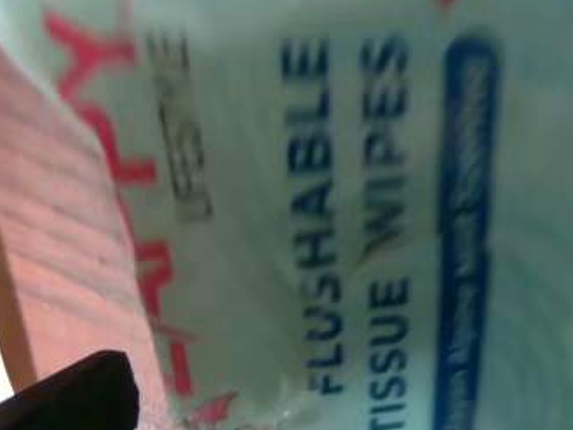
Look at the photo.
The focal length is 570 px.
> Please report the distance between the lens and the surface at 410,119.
About 43 mm.
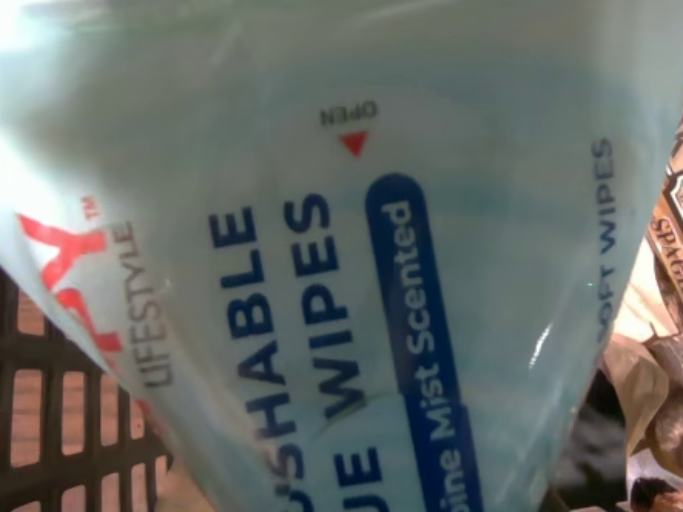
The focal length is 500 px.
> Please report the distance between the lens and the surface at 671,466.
About 210 mm.
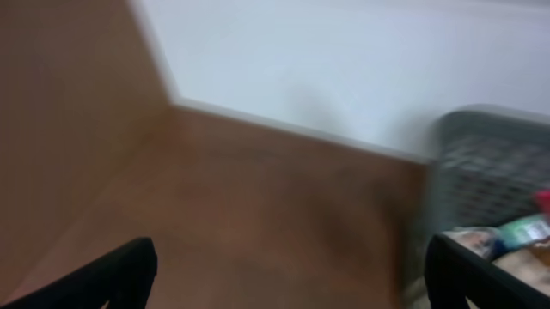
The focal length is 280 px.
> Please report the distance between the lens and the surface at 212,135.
About 754 mm.
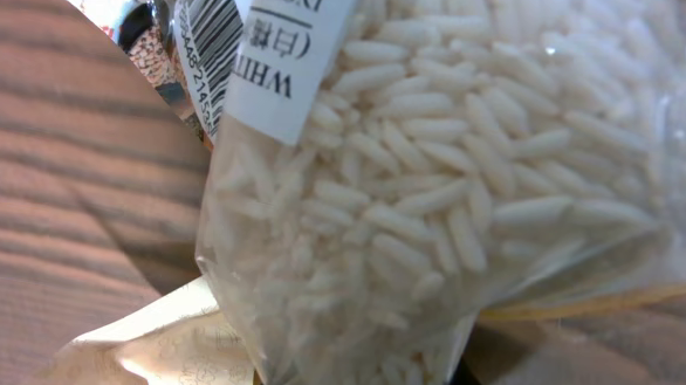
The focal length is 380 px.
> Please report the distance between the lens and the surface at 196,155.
About 95 mm.
